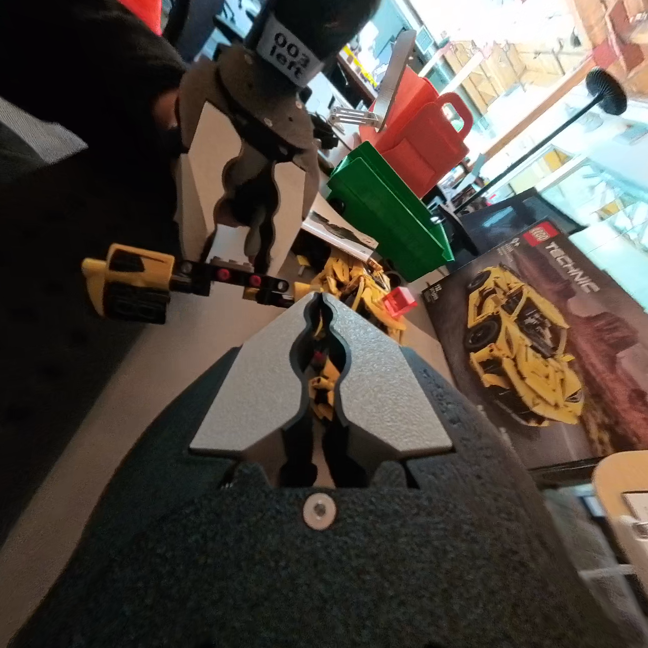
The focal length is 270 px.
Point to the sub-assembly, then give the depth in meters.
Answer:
(224, 275), 0.135 meters

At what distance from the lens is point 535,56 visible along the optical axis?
439.0cm

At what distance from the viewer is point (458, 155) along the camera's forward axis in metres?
0.963

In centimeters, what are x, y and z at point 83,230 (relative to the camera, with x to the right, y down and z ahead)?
(-15.3, -6.0, 17.3)

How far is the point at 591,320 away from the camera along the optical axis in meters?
0.394

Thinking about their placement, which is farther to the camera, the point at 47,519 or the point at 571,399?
the point at 571,399

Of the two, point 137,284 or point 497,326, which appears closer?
point 137,284

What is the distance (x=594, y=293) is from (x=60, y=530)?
23.88 inches

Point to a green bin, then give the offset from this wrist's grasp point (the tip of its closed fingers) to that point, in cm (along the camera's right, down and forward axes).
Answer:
[385,217], offset (12.2, -19.3, 37.9)

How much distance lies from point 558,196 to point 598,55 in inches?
72.30

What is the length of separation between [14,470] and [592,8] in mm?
6238

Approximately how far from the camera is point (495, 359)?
1.524ft

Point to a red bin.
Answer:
(421,147)

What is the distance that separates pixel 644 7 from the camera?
3097 mm

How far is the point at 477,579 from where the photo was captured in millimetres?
42

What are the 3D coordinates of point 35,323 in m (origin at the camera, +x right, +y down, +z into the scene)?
(-0.144, 0.000, 0.136)

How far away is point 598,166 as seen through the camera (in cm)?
434.4

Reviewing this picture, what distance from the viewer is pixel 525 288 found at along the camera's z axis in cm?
47.5

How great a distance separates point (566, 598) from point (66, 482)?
0.619 ft

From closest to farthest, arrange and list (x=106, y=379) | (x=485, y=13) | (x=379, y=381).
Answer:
1. (x=379, y=381)
2. (x=106, y=379)
3. (x=485, y=13)
